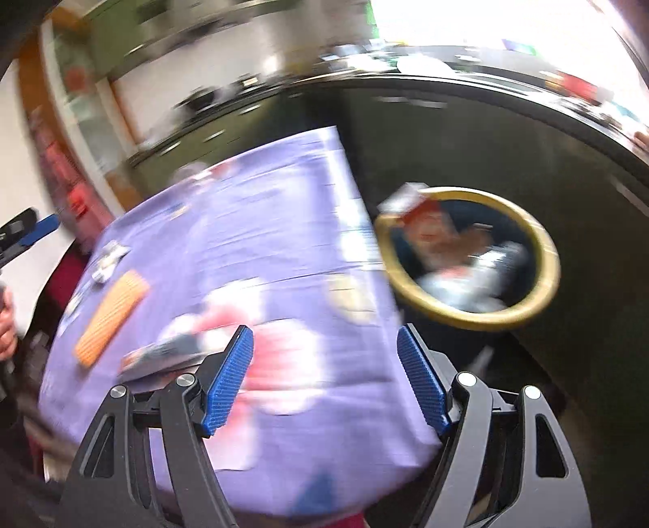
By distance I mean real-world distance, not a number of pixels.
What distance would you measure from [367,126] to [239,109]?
109.4cm

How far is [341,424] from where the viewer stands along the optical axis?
0.123 m

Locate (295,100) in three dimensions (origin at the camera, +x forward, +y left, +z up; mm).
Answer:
(1439, 190, 1152)

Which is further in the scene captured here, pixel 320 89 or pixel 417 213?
pixel 320 89

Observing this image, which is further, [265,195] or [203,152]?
[203,152]

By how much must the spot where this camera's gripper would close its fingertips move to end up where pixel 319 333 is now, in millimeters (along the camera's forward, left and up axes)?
(41, 3, -9)

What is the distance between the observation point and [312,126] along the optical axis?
1.433 m

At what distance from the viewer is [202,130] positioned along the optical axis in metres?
1.445

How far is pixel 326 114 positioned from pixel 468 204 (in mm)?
1151

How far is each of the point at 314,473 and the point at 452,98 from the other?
2.489 feet

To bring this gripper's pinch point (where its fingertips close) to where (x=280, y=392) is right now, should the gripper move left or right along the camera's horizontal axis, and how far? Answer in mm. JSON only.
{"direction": "left", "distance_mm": 28}

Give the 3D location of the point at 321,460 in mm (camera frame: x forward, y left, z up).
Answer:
(110, 1, -108)

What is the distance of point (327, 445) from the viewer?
116mm

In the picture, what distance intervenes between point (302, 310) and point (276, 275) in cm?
5.0

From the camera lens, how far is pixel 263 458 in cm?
11.6

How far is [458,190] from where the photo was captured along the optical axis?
315 mm

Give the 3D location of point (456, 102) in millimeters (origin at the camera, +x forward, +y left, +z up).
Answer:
(477, -350, 430)

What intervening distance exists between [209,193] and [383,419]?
434 millimetres

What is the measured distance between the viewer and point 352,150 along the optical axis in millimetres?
1167

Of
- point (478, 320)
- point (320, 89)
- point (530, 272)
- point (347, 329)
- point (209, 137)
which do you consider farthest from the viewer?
point (209, 137)

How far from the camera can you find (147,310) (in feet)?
0.763

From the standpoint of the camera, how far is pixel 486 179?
539 mm

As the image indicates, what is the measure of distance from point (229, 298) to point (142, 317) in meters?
0.125

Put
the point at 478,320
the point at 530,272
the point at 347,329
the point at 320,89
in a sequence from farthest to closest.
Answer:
the point at 320,89, the point at 530,272, the point at 478,320, the point at 347,329

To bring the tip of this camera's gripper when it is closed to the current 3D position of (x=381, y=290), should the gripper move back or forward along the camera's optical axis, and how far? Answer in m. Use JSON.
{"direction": "forward", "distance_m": 0.048}

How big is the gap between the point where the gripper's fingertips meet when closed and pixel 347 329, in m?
0.040
